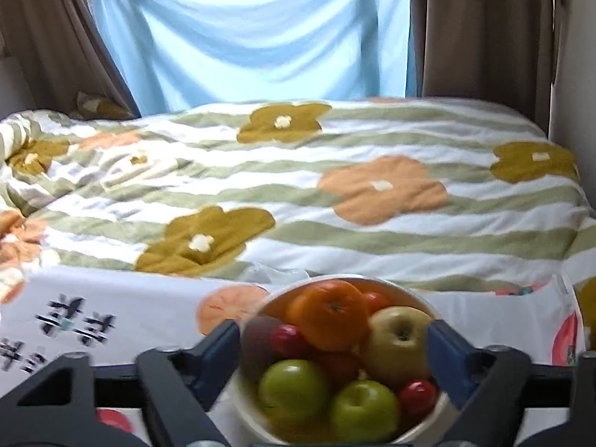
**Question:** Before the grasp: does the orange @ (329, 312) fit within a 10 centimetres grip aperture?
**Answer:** yes

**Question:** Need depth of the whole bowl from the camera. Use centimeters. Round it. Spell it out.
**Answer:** thirty-one centimetres

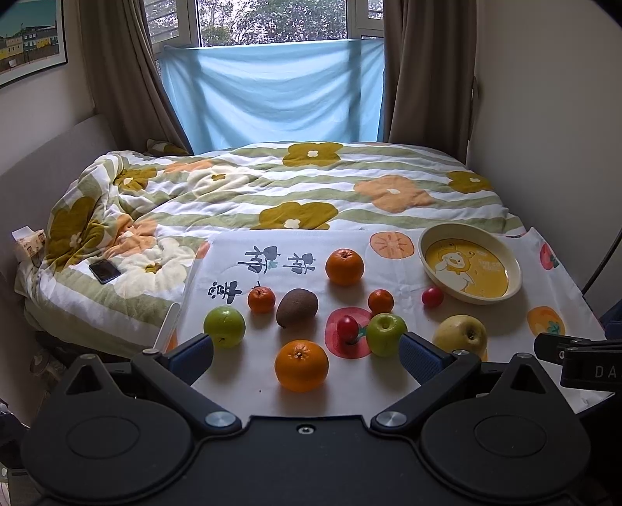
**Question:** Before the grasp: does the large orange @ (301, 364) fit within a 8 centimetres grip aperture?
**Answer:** yes

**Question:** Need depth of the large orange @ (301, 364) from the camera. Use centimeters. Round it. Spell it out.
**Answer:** thirty centimetres

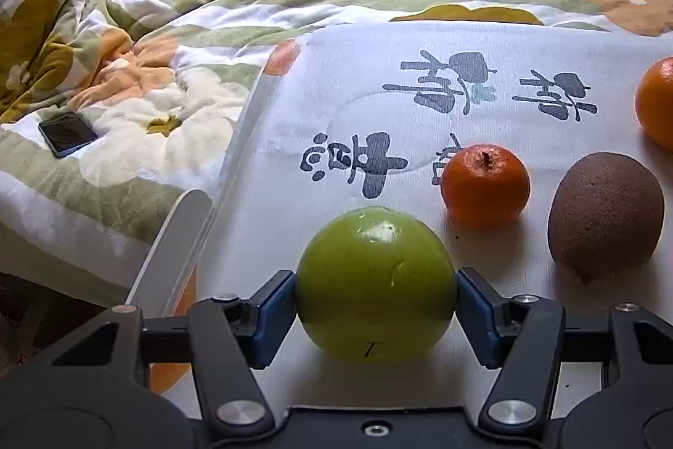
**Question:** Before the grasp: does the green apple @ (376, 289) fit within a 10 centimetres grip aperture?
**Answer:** yes

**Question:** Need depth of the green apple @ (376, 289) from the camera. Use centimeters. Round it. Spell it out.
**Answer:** thirteen centimetres

